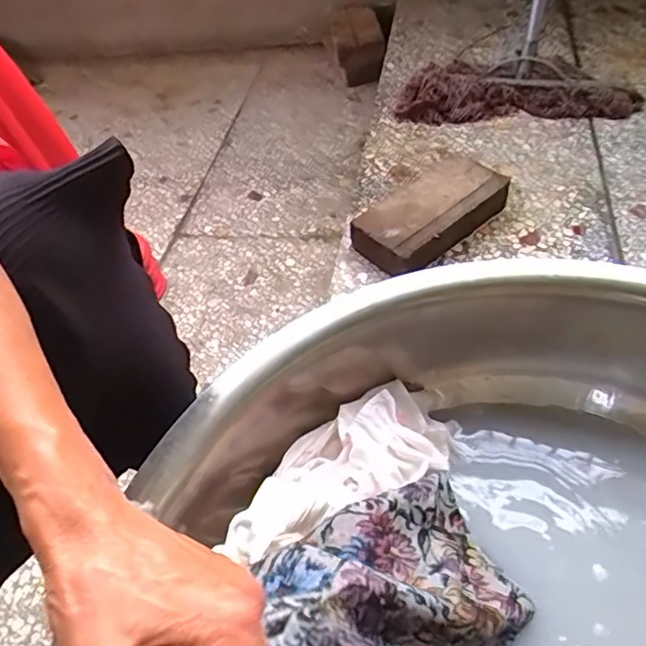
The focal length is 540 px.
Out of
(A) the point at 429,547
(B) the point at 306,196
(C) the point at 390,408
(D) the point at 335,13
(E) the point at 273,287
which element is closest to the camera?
(A) the point at 429,547

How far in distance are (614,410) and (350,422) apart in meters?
0.254

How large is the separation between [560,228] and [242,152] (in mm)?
672

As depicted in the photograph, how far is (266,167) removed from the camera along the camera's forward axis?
1.095 metres

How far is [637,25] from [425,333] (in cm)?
109.1

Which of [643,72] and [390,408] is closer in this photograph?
[390,408]

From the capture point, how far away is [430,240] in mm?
702

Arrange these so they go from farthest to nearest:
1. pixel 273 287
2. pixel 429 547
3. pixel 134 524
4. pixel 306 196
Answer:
pixel 306 196 > pixel 273 287 > pixel 429 547 > pixel 134 524

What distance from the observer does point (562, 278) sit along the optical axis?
487 millimetres

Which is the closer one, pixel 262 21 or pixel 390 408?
pixel 390 408

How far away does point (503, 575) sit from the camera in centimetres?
45.4

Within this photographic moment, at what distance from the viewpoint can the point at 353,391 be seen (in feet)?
1.761

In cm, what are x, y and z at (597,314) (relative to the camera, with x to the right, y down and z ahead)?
(25.0, -0.7, 48.9)

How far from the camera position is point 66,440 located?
24.6 cm

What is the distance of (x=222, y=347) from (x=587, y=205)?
1.902 feet

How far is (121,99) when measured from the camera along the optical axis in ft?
4.287

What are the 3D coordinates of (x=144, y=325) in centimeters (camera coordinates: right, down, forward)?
(-14.5, 0.2, 43.7)

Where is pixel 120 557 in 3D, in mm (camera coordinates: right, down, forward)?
(-82, 95, 218)

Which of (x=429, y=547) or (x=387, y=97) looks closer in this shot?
(x=429, y=547)

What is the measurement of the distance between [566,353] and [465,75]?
0.669m

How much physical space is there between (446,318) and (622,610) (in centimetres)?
27.2

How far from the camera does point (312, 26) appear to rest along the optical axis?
4.174 ft

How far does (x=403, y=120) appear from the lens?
935 mm
